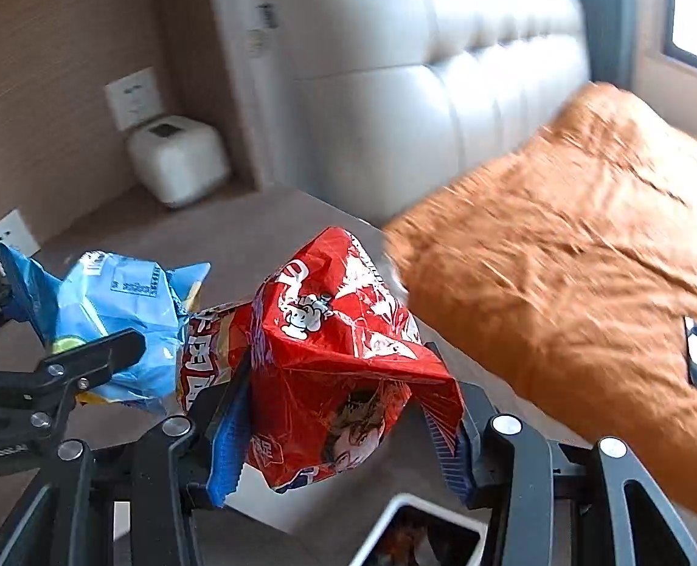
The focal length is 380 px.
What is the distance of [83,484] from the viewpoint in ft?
0.177

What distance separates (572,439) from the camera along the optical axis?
54.7 centimetres

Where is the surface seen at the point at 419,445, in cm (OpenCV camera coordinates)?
(19.8, 45.5, 96.3)

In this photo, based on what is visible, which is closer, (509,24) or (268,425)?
(268,425)

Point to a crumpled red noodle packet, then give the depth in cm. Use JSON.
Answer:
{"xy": [343, 352], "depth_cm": 8.9}

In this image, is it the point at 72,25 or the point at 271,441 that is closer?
the point at 271,441

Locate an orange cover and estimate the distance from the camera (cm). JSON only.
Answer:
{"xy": [647, 279], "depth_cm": 62.7}

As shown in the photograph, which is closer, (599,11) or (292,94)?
(292,94)

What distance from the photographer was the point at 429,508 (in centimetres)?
59.7

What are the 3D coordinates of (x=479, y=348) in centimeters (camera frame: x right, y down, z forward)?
(23.4, 11.8, 63.4)

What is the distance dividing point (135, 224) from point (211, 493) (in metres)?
0.496

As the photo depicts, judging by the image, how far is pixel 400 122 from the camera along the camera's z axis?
2.095 ft

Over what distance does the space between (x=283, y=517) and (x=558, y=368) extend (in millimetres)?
584

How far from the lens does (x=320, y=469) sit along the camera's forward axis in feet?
0.348

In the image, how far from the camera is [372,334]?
0.316 feet

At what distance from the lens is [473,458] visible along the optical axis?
0.071 m

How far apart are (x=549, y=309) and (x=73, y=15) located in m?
0.928

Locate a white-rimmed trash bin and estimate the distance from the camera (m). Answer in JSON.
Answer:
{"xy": [419, 555], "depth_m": 0.678}

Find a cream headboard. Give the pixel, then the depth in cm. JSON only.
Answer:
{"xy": [434, 66], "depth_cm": 67.3}

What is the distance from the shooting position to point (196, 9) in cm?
32.9

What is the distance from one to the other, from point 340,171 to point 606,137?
1.036 m
